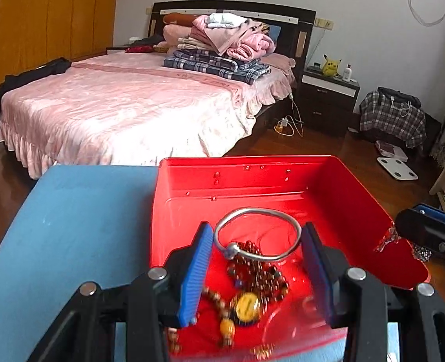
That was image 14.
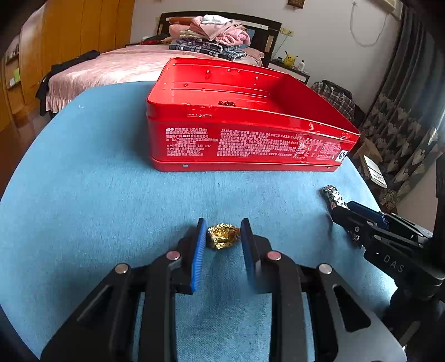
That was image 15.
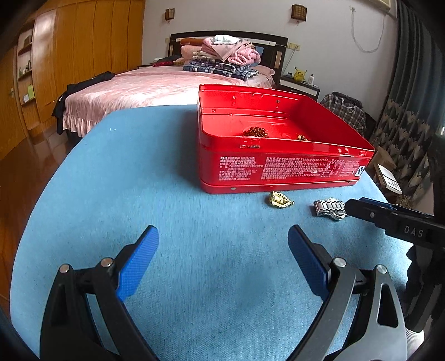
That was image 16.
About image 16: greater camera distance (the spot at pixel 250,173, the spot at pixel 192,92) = the spot at pixel 192,92
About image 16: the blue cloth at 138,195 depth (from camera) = 170 mm
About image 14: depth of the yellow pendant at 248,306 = 201 mm
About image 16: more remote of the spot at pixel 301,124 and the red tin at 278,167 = the spot at pixel 301,124
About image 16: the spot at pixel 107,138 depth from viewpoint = 255 mm
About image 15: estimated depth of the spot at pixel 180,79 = 276 mm
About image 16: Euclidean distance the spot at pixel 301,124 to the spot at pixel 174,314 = 401 mm
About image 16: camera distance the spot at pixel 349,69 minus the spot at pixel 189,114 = 1032 mm
